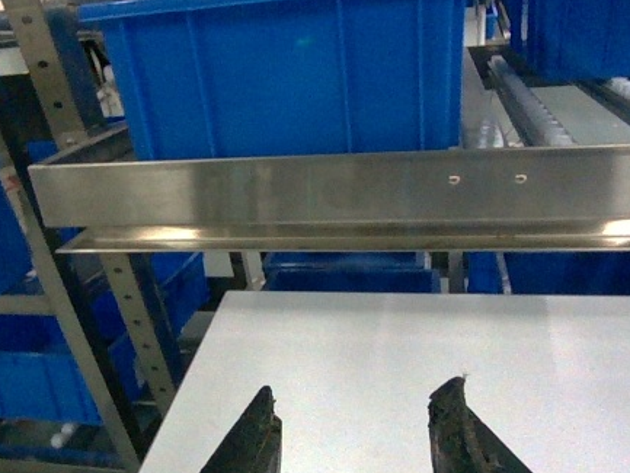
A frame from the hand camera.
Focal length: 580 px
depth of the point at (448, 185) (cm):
52.7
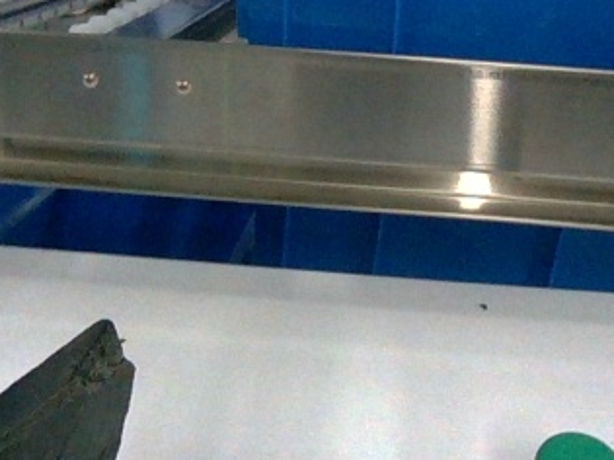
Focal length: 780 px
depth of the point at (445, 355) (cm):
49.0
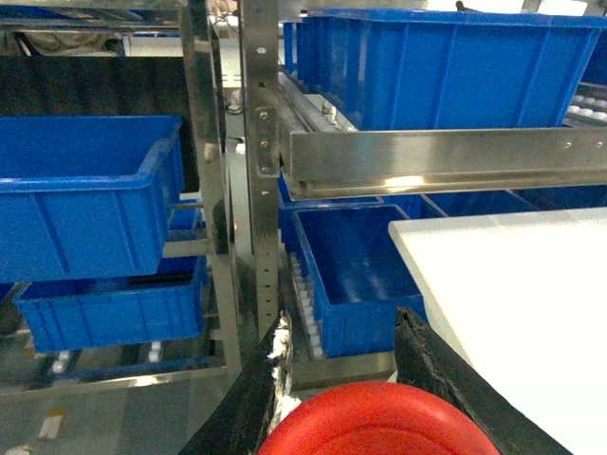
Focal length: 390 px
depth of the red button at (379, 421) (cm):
6.6
